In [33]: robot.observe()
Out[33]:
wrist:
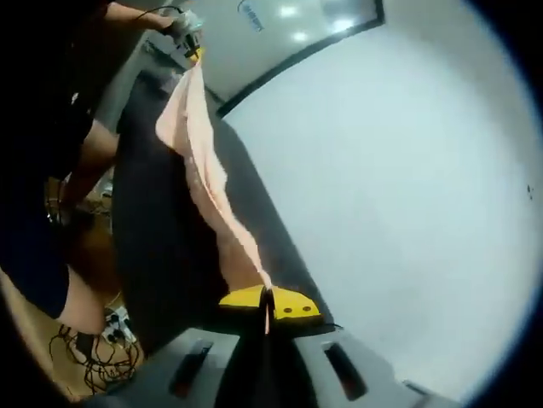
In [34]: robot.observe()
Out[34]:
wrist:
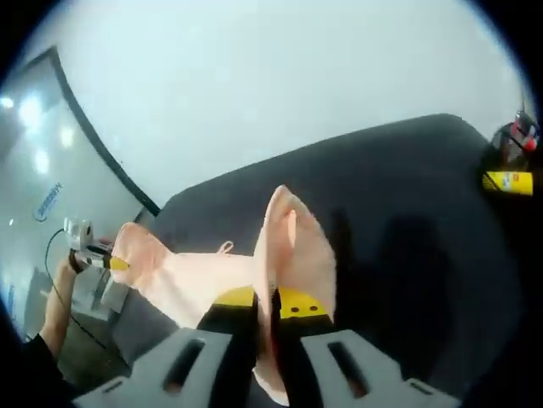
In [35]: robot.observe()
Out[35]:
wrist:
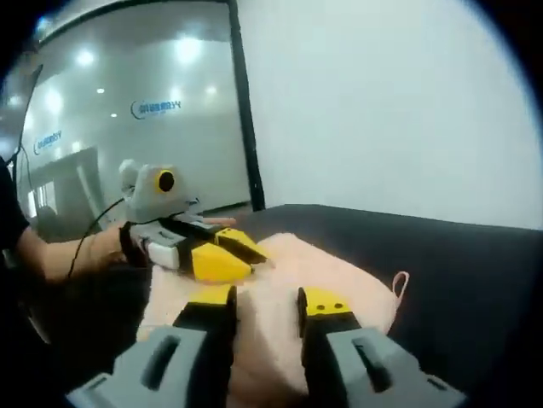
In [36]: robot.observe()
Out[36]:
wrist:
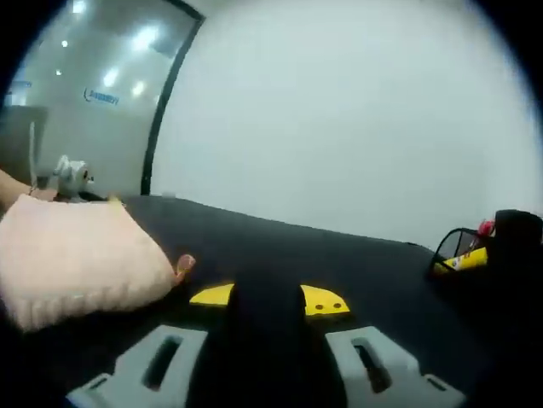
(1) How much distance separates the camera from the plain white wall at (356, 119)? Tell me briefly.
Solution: It's roughly 49.3 centimeters from the lens.
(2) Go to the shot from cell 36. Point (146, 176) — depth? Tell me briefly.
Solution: Maybe 92.5 centimeters.
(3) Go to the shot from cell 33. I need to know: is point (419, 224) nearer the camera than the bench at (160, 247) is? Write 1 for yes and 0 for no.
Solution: 0
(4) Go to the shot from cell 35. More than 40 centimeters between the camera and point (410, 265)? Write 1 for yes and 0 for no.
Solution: 0
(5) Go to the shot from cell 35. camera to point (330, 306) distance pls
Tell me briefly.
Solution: The depth is 8.1 centimeters.
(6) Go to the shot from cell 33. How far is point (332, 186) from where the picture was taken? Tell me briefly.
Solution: Close to 75.7 centimeters.
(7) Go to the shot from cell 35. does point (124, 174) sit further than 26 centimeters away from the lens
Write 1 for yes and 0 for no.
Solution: 0
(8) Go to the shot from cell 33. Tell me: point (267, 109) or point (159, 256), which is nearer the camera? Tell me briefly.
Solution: That would be point (159, 256).
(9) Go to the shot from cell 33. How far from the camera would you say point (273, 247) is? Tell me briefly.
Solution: 57.0 centimeters or so.
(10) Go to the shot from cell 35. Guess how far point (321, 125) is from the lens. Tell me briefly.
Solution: 50.3 centimeters or so.
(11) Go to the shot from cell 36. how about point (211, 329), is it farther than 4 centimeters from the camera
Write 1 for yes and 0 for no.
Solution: 1
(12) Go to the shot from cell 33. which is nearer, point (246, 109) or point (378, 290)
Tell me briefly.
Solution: It looks like point (378, 290) is nearer.
